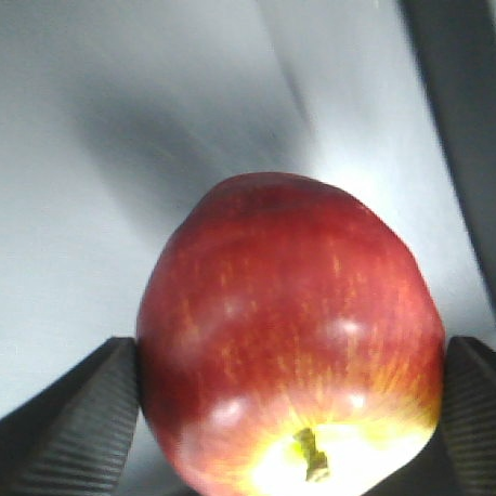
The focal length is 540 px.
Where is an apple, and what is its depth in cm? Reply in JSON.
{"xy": [290, 330], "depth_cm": 10.0}
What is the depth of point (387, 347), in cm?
10.4
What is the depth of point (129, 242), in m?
0.197
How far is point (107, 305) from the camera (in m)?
0.206
